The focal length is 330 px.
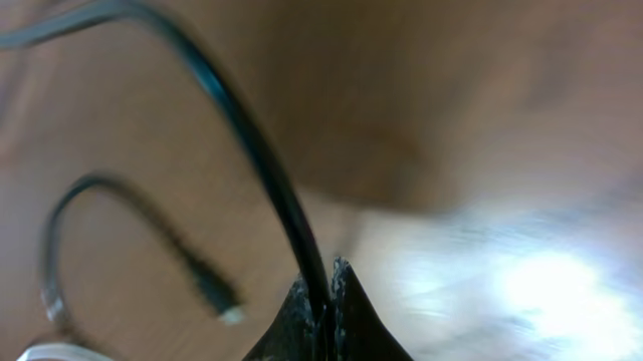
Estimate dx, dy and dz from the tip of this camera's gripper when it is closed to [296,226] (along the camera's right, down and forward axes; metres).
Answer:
(-0.009, -0.014, 0.047)

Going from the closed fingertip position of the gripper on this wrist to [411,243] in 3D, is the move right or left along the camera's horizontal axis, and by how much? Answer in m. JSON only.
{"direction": "right", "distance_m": 0.037}

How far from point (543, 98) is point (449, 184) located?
40 mm

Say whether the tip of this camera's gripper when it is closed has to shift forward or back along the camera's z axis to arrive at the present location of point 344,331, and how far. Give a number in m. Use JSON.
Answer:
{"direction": "back", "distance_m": 0.034}

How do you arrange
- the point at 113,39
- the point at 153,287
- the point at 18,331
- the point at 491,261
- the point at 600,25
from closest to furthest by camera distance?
the point at 600,25 < the point at 491,261 < the point at 113,39 < the point at 153,287 < the point at 18,331

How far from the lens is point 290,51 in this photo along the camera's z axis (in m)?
0.126

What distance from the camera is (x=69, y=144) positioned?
176 millimetres

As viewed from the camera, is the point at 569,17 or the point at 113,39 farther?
the point at 113,39

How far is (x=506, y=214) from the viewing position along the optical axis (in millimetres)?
115

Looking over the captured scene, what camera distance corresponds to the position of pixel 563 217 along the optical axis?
0.358ft

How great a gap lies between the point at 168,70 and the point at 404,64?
0.103 meters

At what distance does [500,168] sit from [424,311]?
0.064 m

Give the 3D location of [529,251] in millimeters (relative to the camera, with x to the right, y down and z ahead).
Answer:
(75, 26, 115)

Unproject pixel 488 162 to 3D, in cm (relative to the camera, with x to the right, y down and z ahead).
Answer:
(5.9, -0.6, 11.3)

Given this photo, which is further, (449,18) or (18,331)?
(18,331)

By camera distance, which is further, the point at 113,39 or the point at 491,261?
the point at 113,39

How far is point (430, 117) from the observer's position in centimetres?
11.6

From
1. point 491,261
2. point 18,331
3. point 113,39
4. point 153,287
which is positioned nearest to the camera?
point 491,261

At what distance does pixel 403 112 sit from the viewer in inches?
4.66

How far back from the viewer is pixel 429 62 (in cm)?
11.2

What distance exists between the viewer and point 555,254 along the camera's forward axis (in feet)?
0.369

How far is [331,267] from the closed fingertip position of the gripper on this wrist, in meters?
0.045

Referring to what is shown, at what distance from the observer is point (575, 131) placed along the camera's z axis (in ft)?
0.338

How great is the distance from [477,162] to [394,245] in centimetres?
4.4

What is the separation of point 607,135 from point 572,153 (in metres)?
0.010

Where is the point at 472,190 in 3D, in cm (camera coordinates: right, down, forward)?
(5.5, 0.4, 11.7)

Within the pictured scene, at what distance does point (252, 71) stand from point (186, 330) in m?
0.142
